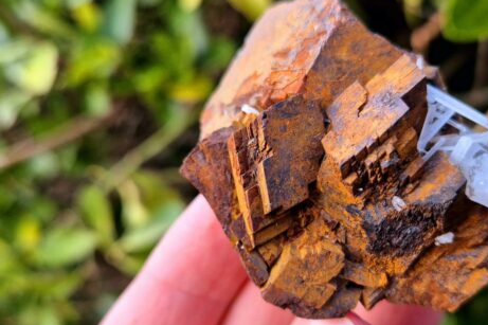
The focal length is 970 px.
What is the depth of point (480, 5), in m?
0.193
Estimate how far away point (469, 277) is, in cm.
17.1
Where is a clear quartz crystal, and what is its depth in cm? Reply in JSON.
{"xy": [468, 148], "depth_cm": 17.1}
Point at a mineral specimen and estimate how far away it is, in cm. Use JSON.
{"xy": [347, 166], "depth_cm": 16.4}
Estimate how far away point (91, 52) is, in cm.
22.6
